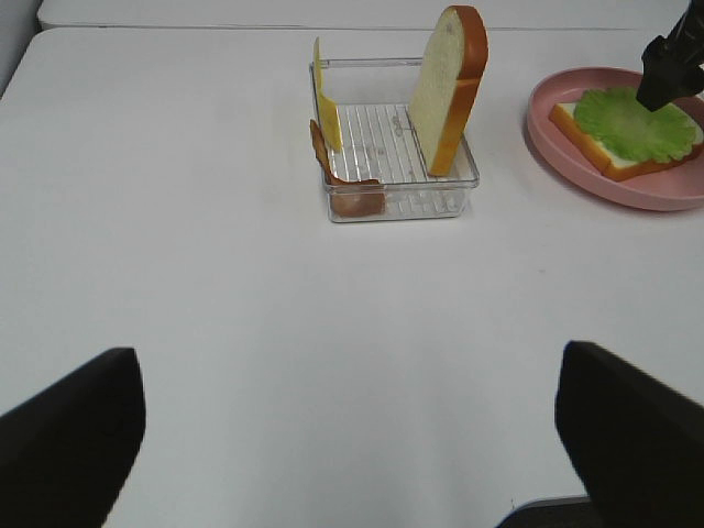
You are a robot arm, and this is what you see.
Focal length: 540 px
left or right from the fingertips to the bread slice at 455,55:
Right
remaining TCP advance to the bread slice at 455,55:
15in
